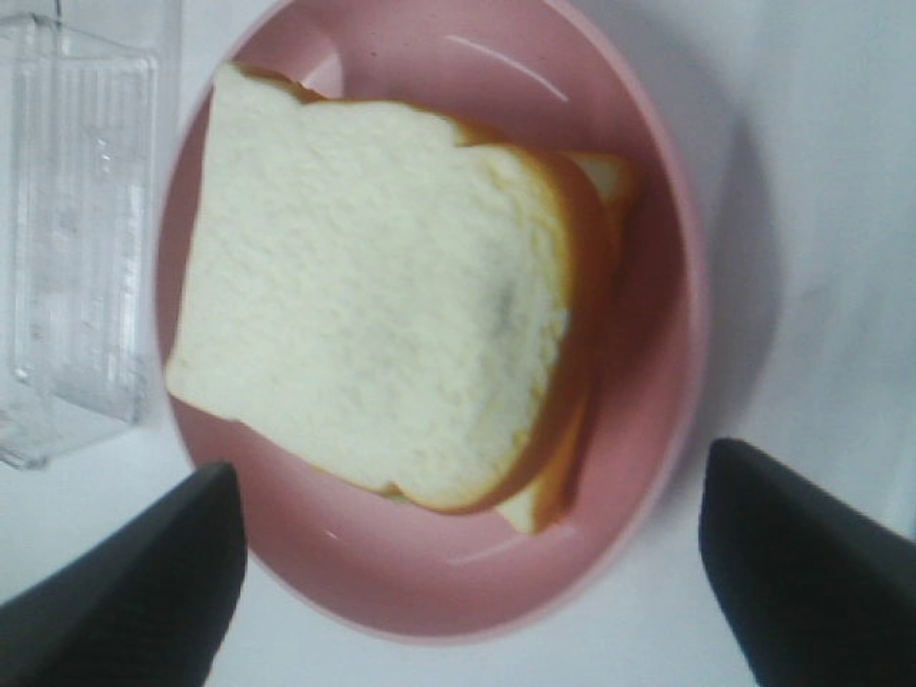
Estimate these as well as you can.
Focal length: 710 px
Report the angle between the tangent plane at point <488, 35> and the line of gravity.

roughly 57 deg

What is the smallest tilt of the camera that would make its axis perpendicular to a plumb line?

roughly 56 deg

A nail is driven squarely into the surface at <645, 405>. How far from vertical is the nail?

roughly 41 deg

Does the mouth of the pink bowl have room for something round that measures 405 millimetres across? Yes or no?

no

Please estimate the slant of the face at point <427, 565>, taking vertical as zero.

roughly 54 deg

